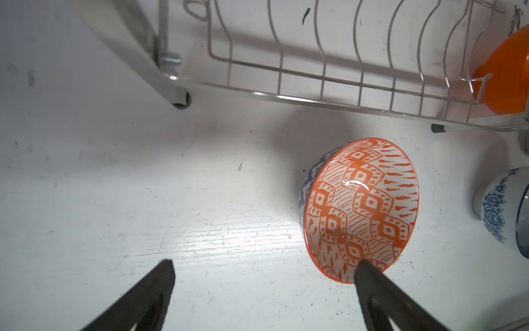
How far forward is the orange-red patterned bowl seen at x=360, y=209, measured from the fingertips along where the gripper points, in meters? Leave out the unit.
0.094
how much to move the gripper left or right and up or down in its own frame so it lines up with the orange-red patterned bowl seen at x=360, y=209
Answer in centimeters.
right 10.6 and down 4.4
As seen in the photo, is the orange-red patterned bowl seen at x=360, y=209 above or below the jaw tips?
above
